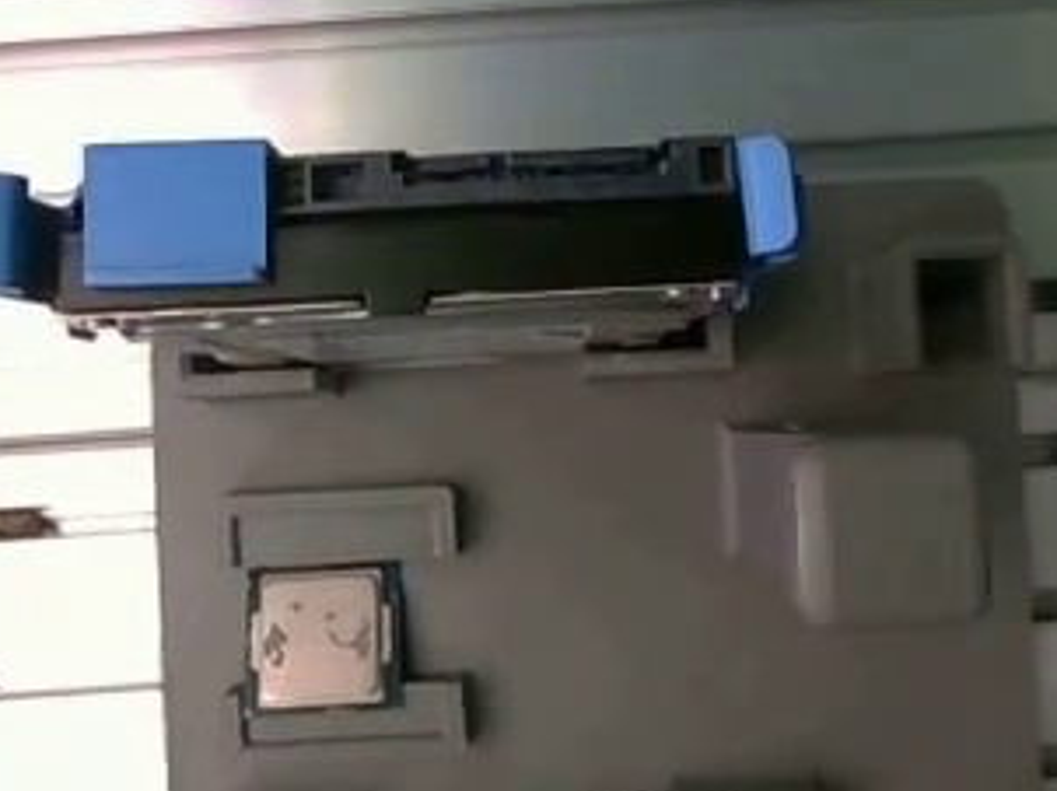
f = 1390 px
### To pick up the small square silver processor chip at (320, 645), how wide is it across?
Roughly 1.3 inches.

